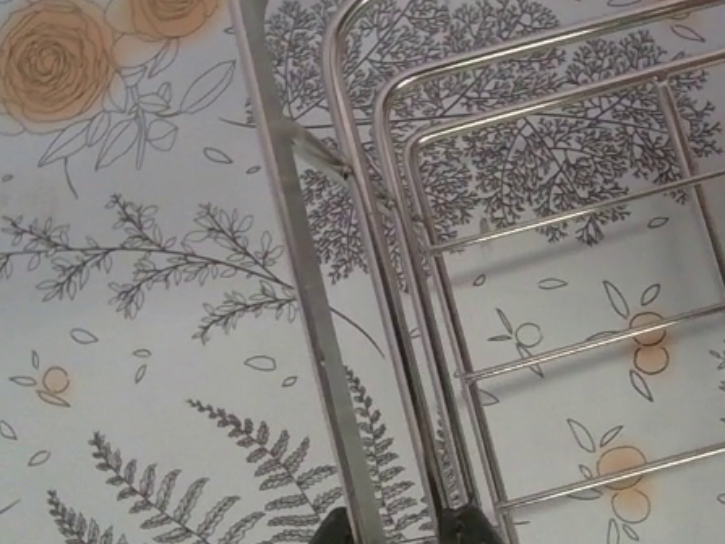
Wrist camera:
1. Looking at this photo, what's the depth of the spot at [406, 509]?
Approx. 18.4 centimetres.
